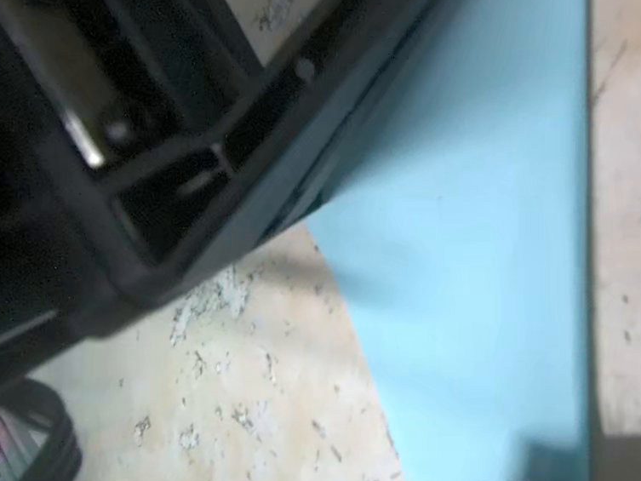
Q: Does the camera see the spot at <617, 102> at a greater distance than the spot at <306, 293>? True or false?
A: false
Q: Does the camera see the spot at <239, 357> at a greater distance than the spot at <389, 436>? True or false?
A: true
Q: Does the camera see the spot at <374, 316> at a greater distance than the spot at <209, 159>? True or false?
A: true
Q: What depth does the camera see the spot at <580, 359> at in centimetres? Just the number.
A: 7.6
Q: Work out how far the spot at <580, 359> is from the spot at <389, 436>. Measure in centimetres. Just the number.
A: 5.4
